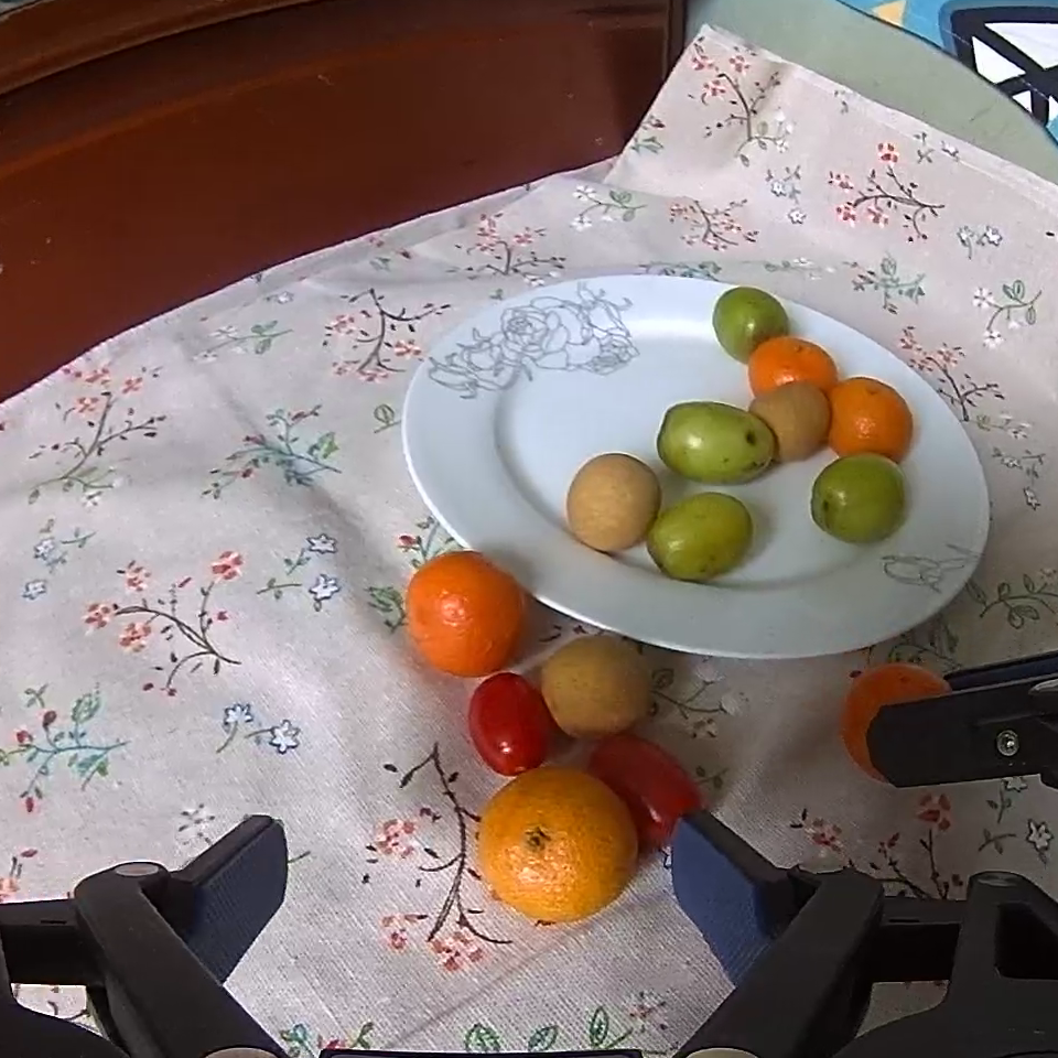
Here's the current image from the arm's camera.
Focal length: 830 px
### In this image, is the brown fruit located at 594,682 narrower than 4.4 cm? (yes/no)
yes

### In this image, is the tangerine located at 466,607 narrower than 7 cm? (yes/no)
yes

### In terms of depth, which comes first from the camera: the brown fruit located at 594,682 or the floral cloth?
The brown fruit, I think.

